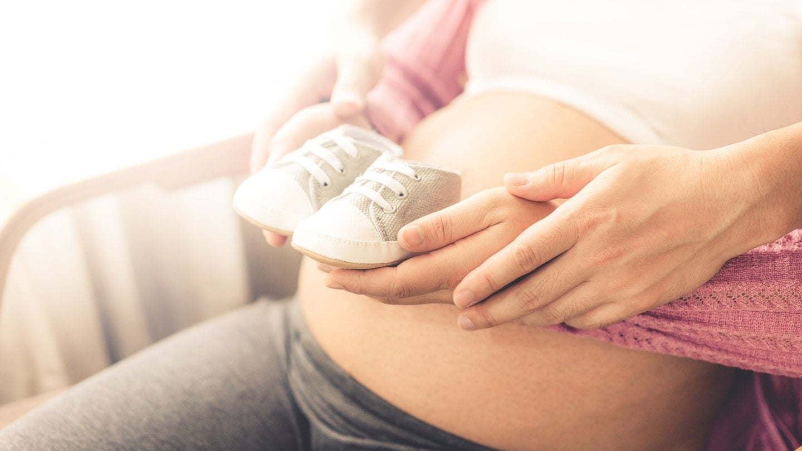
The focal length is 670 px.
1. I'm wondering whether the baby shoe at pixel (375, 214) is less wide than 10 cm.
Yes
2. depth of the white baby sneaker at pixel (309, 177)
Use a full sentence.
The estimated depth of the white baby sneaker at pixel (309, 177) from the camera is 38.9 cm.
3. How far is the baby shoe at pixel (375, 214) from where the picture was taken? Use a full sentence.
The camera is separated from the baby shoe at pixel (375, 214) by 35.0 cm.
